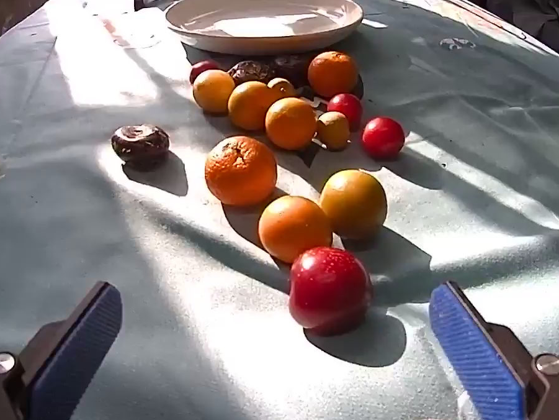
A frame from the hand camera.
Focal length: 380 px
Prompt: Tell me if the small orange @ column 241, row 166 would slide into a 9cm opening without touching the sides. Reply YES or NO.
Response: YES.

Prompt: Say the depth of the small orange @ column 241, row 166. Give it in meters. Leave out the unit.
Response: 0.219

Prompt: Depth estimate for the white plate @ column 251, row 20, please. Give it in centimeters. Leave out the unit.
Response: 49.1

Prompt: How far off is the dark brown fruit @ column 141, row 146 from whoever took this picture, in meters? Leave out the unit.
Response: 0.252

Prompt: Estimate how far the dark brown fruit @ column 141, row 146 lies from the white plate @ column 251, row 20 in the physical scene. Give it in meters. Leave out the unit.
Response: 0.312

